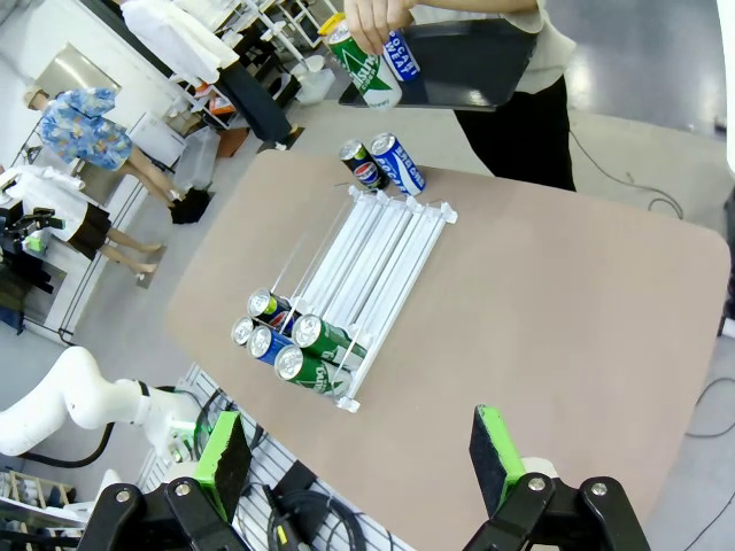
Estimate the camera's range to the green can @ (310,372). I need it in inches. 23.1 in.
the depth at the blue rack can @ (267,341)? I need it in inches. 24.4 in.
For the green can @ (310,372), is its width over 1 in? Yes.
